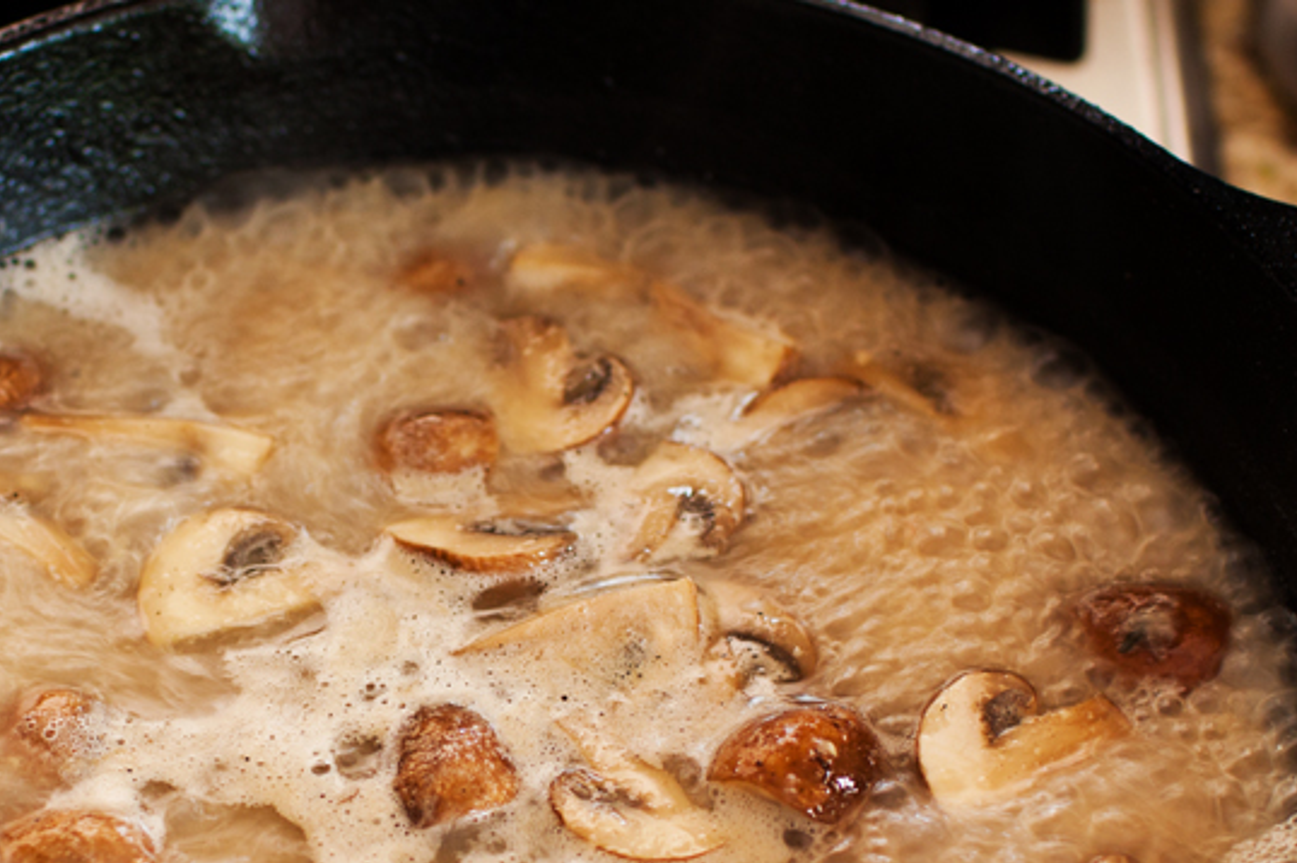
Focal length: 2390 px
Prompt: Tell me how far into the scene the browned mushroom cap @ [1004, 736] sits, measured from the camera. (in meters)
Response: 0.379 meters or so.

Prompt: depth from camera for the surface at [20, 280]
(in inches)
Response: Roughly 17.7 inches from the viewpoint.

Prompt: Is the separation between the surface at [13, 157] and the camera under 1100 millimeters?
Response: yes

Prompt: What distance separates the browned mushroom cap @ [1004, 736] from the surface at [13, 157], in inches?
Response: Approximately 8.1 inches.

